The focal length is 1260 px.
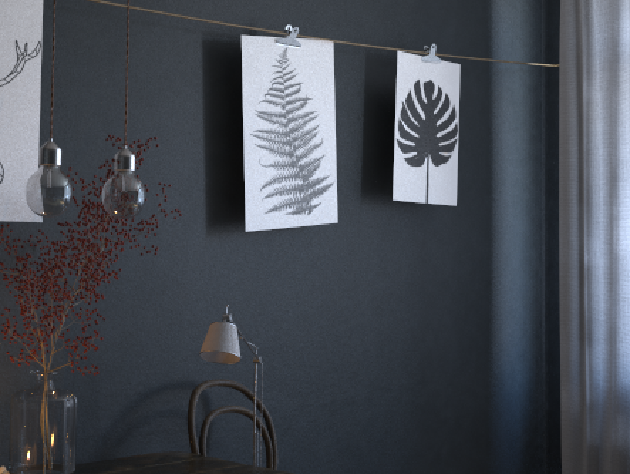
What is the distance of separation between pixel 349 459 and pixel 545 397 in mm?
1317

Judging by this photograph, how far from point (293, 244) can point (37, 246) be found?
110 cm

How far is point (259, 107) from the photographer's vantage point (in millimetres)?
4250

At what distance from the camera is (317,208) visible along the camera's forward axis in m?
4.47

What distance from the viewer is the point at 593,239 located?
5.40 metres

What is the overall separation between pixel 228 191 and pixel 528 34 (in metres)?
1.98

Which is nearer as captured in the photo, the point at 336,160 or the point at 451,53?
the point at 336,160

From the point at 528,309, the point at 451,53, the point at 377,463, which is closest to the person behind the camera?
the point at 377,463

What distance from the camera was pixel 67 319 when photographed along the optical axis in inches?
149

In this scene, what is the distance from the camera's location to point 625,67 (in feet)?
17.4

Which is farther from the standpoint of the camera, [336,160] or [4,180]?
[336,160]

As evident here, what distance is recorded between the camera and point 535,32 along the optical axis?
5.67 meters

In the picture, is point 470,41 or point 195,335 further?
point 470,41

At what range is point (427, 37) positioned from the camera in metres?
5.08

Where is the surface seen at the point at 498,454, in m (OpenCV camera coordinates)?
(0.77, 0.91, 5.47)

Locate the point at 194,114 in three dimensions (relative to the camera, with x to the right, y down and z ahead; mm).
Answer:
(-401, -406, 4156)

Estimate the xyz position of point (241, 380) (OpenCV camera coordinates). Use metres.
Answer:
(-0.25, 0.49, 4.34)

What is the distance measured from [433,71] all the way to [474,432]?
4.96 feet

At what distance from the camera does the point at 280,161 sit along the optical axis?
4331 mm

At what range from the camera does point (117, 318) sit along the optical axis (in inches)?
155

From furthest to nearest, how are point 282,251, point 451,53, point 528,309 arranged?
point 528,309 → point 451,53 → point 282,251

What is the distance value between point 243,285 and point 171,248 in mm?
354

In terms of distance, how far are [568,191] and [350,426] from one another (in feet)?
4.81
